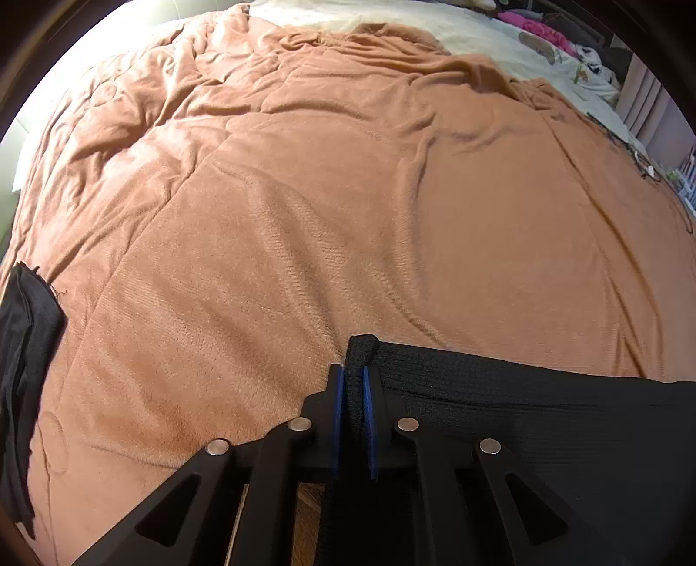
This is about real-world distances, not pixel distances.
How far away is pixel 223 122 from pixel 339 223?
0.755 feet

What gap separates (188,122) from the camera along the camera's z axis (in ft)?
0.799

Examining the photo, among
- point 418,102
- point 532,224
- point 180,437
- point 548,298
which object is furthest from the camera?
point 418,102

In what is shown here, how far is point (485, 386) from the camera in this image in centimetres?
11.1

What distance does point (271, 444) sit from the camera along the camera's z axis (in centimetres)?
6.7

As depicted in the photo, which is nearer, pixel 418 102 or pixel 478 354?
pixel 478 354

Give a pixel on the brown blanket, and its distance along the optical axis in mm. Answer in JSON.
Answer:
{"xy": [348, 196], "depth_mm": 170}

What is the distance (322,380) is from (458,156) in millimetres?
214

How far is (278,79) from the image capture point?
26.2 centimetres

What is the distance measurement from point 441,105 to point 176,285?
31.1 cm

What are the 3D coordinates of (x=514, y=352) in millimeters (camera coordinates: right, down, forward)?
(89, 27, 123)

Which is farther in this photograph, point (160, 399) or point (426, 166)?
point (426, 166)

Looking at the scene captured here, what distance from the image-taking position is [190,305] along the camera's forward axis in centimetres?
13.0

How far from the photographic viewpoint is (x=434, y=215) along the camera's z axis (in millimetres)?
163

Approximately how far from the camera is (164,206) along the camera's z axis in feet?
0.564

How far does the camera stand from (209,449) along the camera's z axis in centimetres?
6.1

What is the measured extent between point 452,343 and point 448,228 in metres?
0.077

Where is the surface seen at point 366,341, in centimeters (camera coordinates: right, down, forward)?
(0.7, 1.8, 12.0)
